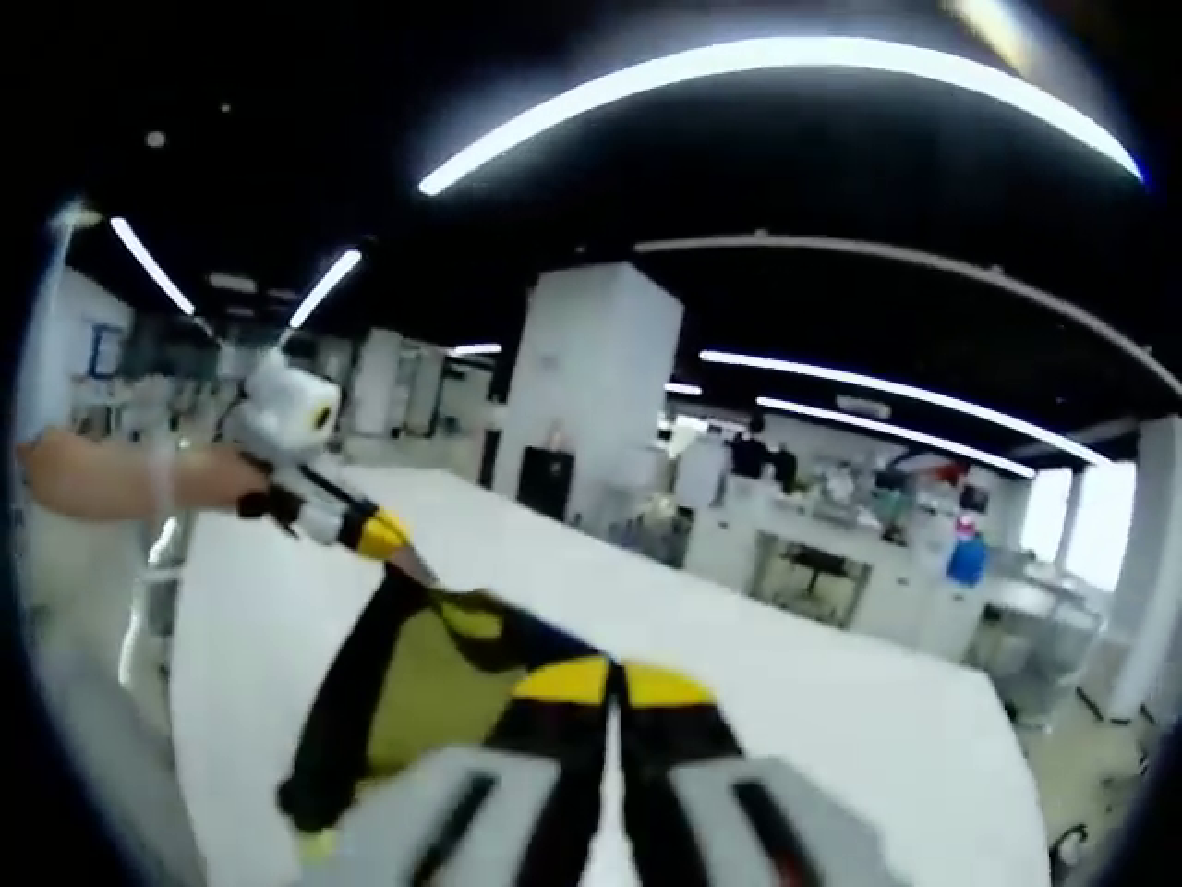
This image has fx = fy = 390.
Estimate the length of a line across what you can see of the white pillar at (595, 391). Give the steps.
Actual span: about 137.7 cm
Opposite edges: (515, 373), (662, 406)
Apparent span = sqrt((662 - 515)^2 + (406 - 373)^2) = 151 px
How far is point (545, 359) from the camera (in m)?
3.17
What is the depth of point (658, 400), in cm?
355.3
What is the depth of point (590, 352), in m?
2.95
